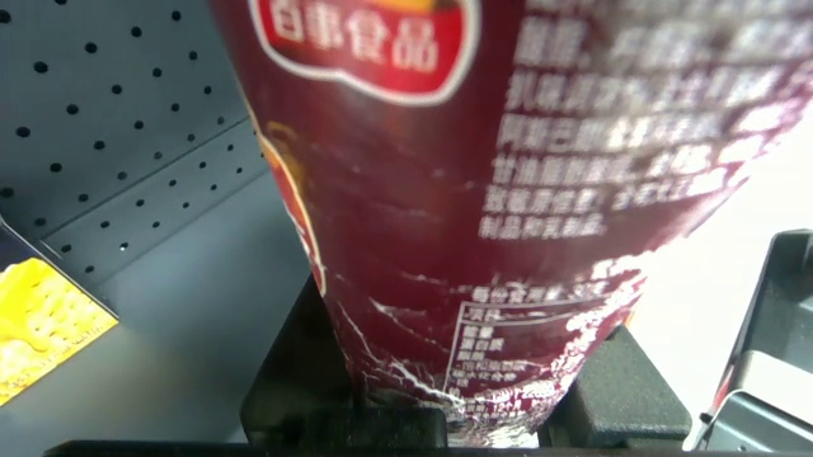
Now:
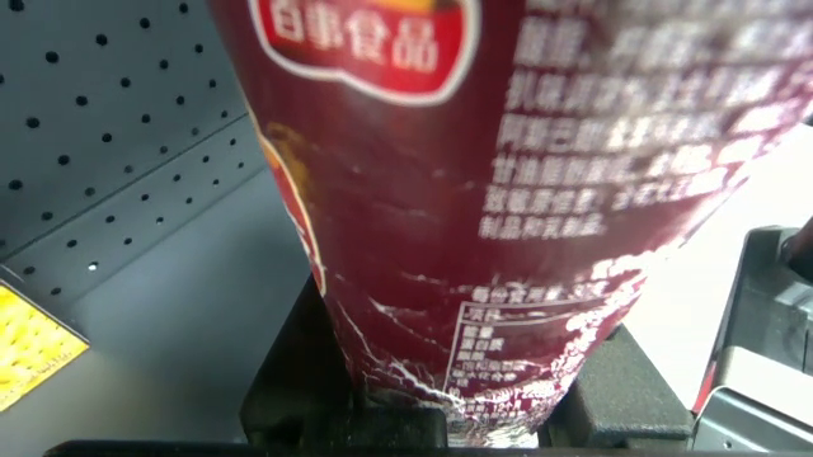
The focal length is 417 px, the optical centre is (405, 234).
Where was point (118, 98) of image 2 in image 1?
[150, 87]
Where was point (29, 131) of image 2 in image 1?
[69, 117]
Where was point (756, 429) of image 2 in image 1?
[771, 434]
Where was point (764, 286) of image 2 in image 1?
[788, 291]
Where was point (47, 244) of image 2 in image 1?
[83, 224]
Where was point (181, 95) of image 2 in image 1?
[208, 85]
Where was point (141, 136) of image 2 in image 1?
[170, 124]
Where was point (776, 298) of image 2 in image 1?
[801, 304]
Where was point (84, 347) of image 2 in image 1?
[114, 322]
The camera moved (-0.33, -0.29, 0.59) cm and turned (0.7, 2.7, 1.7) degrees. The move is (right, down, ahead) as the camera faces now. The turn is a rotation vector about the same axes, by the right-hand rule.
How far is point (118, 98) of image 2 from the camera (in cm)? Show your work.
Same point in image 1: (150, 87)
Lens distortion: small
Corrected for the turn = (150, 87) rotated by (-0.7, -2.7, -1.7) degrees = (119, 96)
Shift in y = 96 - 98 = -2 px, too small to triangulate
Depth: about 23.7 cm
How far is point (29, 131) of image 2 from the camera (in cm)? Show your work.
Same point in image 1: (69, 117)
Lens distortion: small
Corrected for the turn = (69, 117) rotated by (-0.7, -2.7, -1.7) degrees = (33, 129)
Shift in x = 33 - 29 = 4 px, too small to triangulate
Depth: about 21.0 cm
